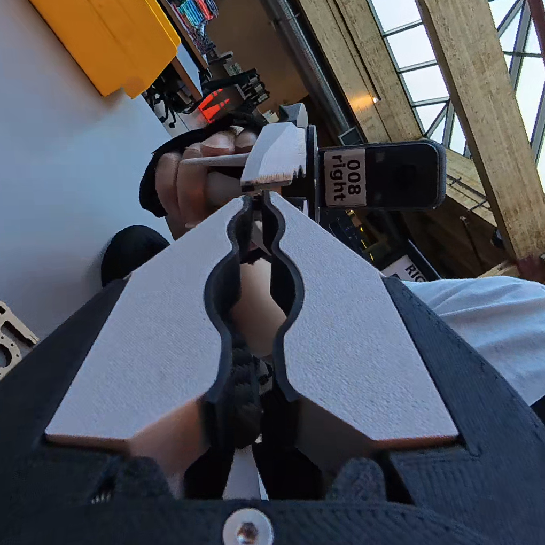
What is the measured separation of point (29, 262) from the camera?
0.213 metres

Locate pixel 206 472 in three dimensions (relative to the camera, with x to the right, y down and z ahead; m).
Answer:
(-0.039, 0.112, 0.256)

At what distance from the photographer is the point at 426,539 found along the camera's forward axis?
53 mm

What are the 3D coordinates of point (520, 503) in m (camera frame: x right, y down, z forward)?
(0.032, 0.030, 0.060)

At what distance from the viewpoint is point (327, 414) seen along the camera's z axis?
0.230ft

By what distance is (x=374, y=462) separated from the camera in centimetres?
6.4

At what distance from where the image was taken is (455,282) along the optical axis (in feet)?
1.531

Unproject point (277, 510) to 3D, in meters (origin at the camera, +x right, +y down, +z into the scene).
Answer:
(0.000, 0.028, 0.055)

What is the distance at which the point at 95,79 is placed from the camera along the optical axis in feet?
1.500

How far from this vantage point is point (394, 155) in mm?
275

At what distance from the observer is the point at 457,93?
452.5 cm

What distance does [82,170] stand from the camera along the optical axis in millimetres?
324
